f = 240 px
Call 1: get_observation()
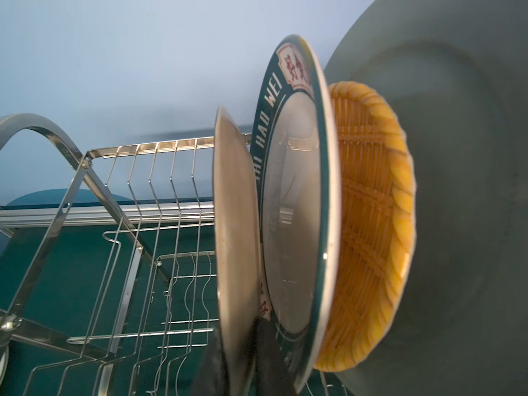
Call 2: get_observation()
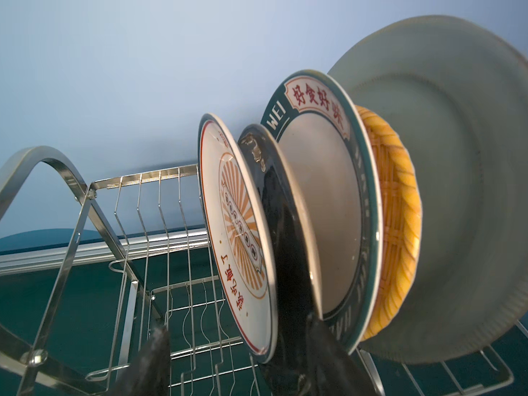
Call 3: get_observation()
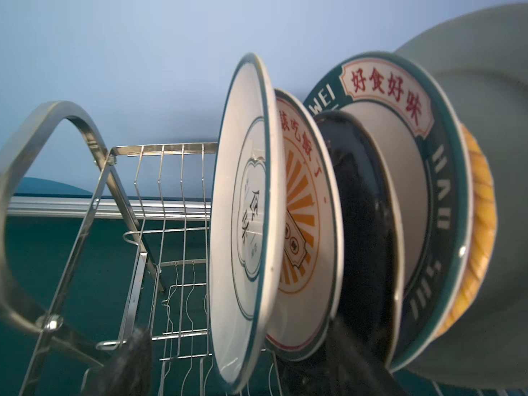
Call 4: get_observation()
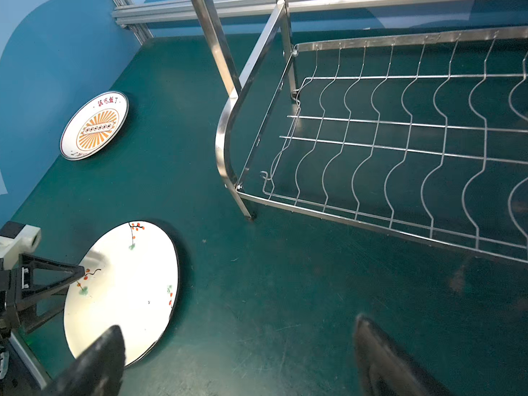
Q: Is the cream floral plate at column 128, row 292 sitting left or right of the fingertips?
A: Left
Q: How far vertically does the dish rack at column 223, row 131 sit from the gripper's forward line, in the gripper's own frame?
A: Up 3.3 cm
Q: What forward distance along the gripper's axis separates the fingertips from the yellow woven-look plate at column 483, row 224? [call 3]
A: 3.4 cm
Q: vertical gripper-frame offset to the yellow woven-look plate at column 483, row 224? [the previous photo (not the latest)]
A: Up 2.6 cm
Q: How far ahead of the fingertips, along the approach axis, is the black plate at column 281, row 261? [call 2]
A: 3.3 cm
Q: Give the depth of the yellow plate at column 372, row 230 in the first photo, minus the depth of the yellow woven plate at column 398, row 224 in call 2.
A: -2.0 cm
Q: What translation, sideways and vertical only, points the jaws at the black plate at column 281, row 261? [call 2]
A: Right 2.6 cm, up 0.6 cm
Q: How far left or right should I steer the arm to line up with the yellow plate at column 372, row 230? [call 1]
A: Right 6.7 cm
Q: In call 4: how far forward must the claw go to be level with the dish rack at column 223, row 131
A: 19.3 cm
